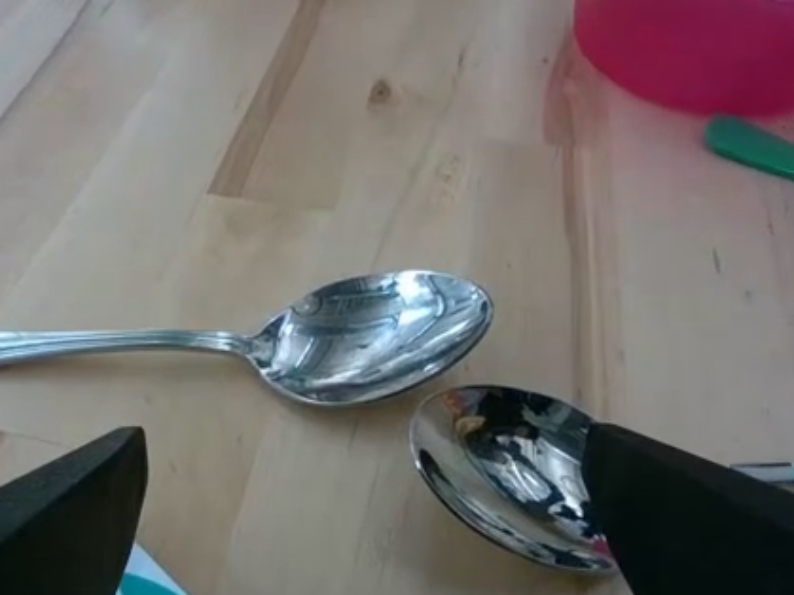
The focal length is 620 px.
[request] In this image, how far are the gripper's fingertips from the green handle?
[reply] Distance is 0.192 m.
[request] right shift needed to reach the pink bowl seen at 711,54?
[reply] yes
[request] How far off is the polished steel spoon seen at 374,334 from the hand's fingertips?
[reply] The polished steel spoon seen at 374,334 is 0.048 m away.
[request] Up or down from the gripper's aim in the wrist cam: how far to the pink bowl?
[reply] 0.076 m up in the tool frame.
[request] How far to go forward till I'm level with the pink bowl?
[reply] 0.114 m more.
